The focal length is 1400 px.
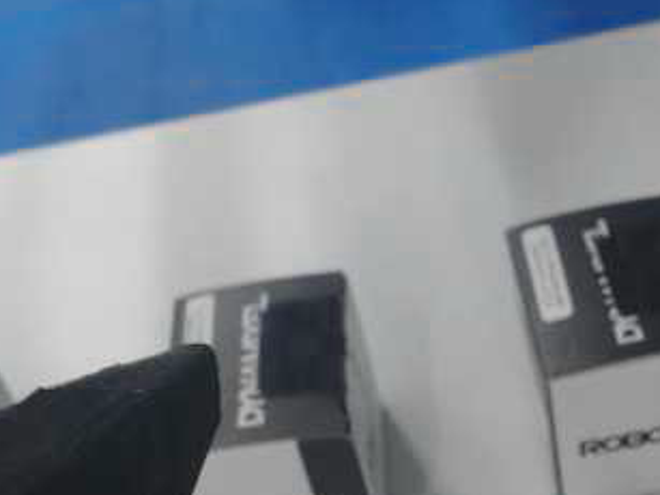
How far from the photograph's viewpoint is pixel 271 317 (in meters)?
0.366

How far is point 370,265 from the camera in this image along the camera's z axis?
0.456 meters

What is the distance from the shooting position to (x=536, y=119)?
1.621 ft

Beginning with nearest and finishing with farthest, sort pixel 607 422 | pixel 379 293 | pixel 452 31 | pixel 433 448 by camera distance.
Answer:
pixel 607 422
pixel 433 448
pixel 379 293
pixel 452 31

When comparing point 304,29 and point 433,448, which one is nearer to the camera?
point 433,448

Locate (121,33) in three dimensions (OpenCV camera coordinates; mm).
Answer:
(-108, -111, 744)

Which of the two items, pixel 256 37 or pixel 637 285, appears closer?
pixel 637 285

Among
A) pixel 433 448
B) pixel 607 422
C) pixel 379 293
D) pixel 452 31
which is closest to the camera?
pixel 607 422

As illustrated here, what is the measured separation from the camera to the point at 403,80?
1.721ft

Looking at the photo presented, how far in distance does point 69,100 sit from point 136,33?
0.193 ft

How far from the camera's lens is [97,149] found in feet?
1.738

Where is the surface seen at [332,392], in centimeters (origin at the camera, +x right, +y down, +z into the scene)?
(0.1, 3.6, 34.2)

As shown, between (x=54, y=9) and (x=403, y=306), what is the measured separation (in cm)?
40.3

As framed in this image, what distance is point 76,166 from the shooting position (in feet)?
1.723

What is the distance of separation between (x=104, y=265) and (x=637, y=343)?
212 millimetres

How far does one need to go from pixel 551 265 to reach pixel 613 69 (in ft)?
0.550

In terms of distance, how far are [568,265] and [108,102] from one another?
387mm

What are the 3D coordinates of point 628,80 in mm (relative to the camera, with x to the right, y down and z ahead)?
(107, -60, 500)

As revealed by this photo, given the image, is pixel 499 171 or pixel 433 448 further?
pixel 499 171

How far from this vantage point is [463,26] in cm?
69.1

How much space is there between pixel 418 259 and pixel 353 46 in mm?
266

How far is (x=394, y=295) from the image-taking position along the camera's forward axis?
17.40 inches

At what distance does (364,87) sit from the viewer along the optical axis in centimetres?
52.6
